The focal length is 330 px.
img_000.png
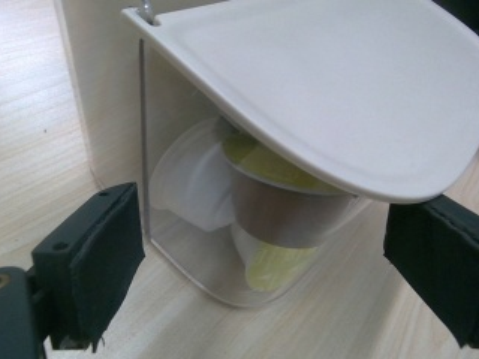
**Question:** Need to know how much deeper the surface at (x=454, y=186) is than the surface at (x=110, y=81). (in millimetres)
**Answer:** 156 mm

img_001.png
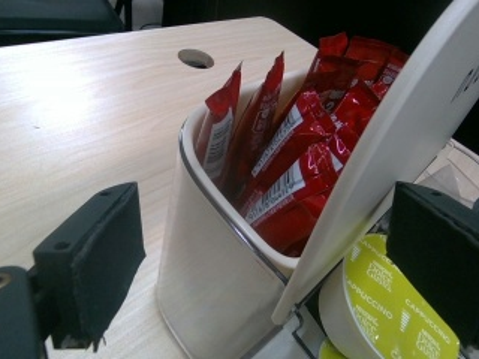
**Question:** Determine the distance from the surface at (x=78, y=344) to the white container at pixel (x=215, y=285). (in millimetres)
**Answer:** 68 mm

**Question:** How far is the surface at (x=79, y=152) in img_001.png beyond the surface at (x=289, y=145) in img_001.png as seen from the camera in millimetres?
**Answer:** 143 mm

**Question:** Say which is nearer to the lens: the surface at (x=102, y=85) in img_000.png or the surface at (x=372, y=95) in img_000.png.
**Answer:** the surface at (x=372, y=95) in img_000.png

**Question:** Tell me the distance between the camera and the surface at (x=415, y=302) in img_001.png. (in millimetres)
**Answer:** 123 mm

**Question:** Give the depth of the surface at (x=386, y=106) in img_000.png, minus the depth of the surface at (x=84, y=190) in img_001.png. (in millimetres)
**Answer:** -160 mm

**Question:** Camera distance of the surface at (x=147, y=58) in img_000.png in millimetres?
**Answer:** 92 mm

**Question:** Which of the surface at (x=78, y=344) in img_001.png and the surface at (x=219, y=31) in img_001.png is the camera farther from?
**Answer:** the surface at (x=219, y=31) in img_001.png

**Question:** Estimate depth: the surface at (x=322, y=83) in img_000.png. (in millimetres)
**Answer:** 85 mm

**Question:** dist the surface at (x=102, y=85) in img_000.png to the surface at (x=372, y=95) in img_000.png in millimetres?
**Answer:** 97 mm

